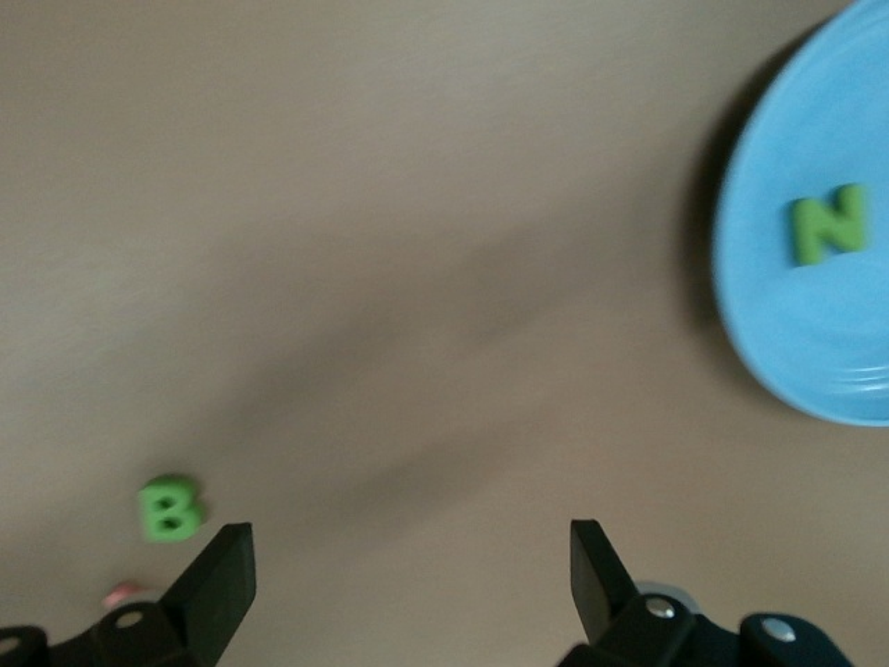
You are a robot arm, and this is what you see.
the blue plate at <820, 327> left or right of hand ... right
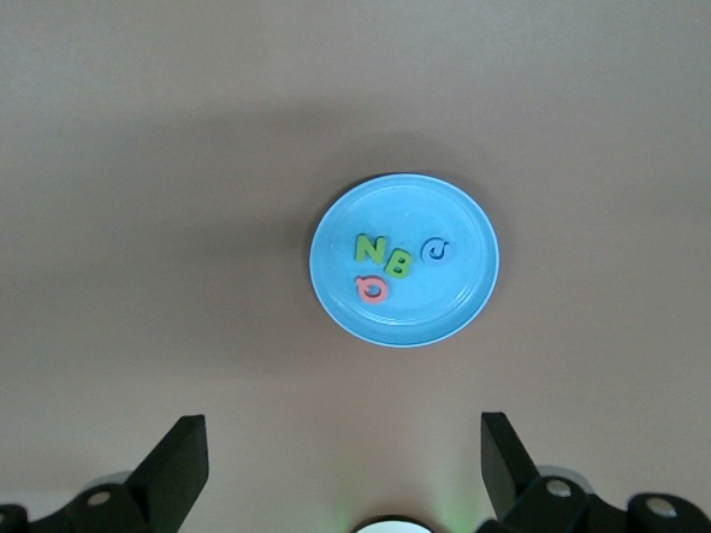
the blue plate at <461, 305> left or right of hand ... right
